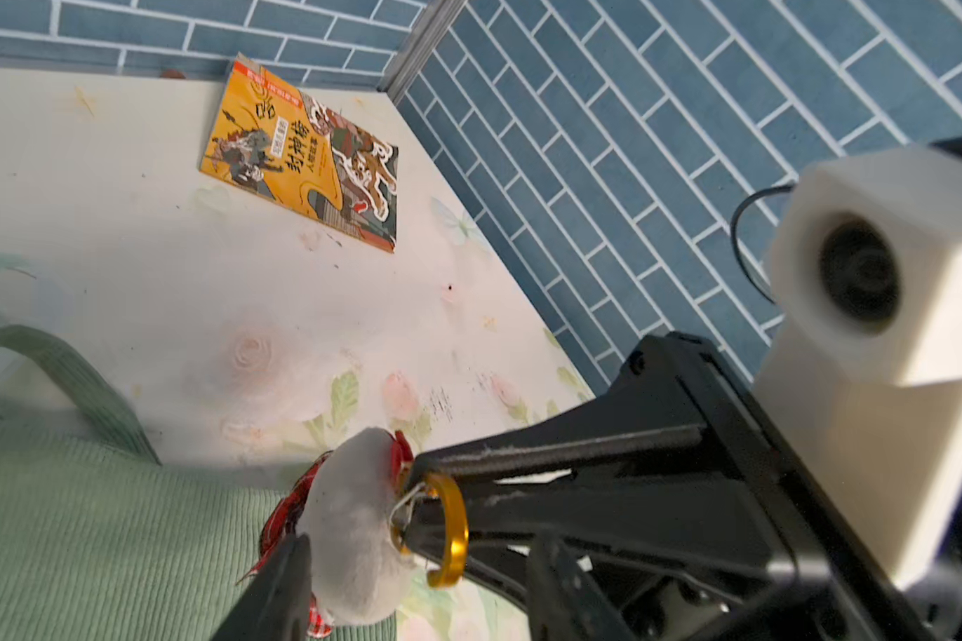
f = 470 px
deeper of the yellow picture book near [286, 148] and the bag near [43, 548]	The yellow picture book.
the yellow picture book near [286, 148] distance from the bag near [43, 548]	39.3 centimeters.
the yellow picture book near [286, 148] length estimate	22.2 centimeters.
